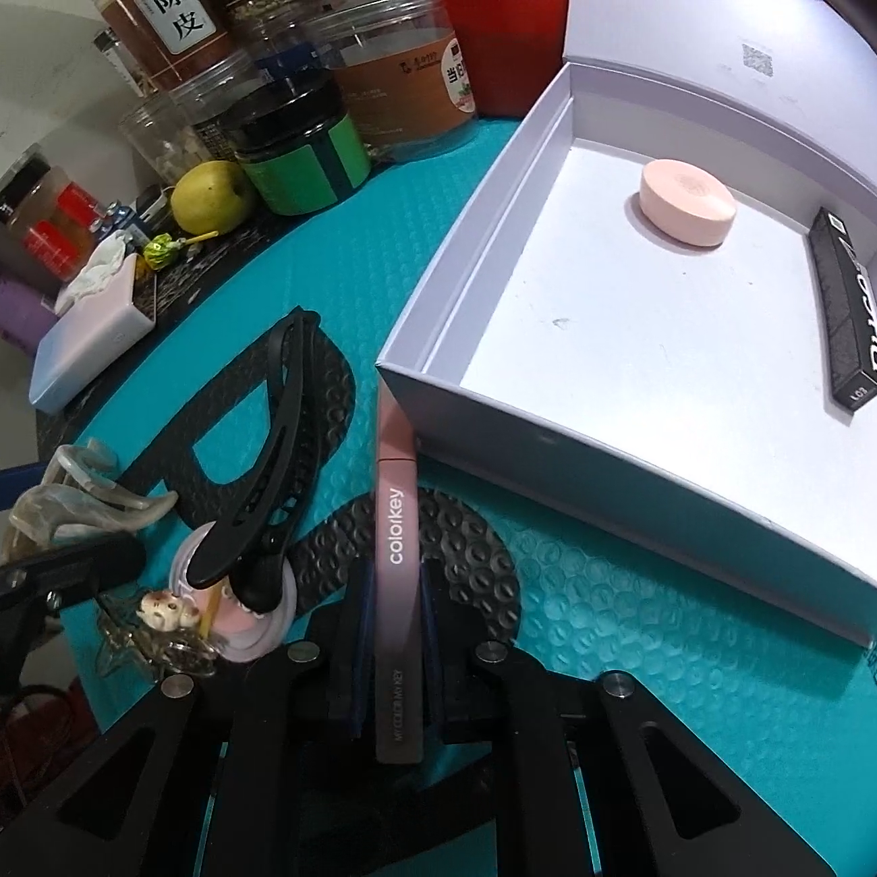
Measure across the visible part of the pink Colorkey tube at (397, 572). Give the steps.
Actual span ≈ 1.3 cm
Edge pixels: (374, 573), (419, 572)
Apparent span = √((419 - 374)² + (573 - 572)²) = 45 px
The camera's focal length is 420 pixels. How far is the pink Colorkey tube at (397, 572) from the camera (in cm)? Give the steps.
Depth = focal length × actual span / apparent span = 420 × 1.3 / 45 = 12.1 cm
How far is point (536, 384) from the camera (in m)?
0.141
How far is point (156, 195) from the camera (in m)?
0.243
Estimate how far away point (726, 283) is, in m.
0.130
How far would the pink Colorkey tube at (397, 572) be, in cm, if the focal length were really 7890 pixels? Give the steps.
Depth = focal length × actual span / apparent span = 7890 × 1.3 / 45 = 227.9 cm
